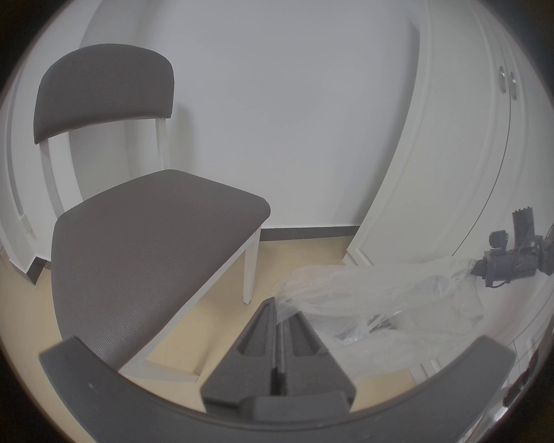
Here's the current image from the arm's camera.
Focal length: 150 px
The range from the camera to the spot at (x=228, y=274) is 63.2 centimetres.
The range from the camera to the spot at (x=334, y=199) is 82.4 centimetres.
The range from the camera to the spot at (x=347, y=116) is 55.8 centimetres.
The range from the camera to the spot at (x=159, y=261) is 13.8 centimetres.
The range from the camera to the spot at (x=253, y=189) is 66.1 centimetres.
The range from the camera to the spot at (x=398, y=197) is 49.0 centimetres.
